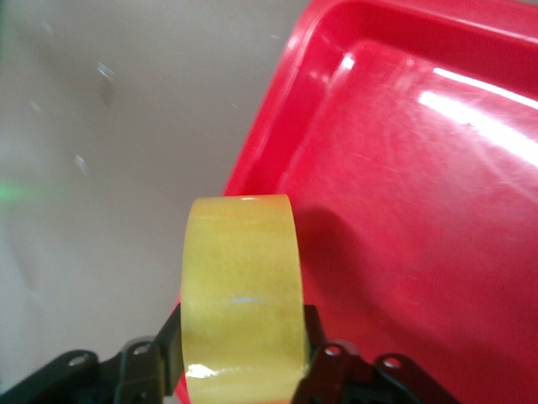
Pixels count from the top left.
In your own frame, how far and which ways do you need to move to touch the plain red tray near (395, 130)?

83 mm to the right, then 99 mm up, then 33 mm forward

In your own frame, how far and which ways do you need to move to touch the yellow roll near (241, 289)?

2 mm to the left, then 25 mm up, then 20 mm back

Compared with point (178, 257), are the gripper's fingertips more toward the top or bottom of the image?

bottom

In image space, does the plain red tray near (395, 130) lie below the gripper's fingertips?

no

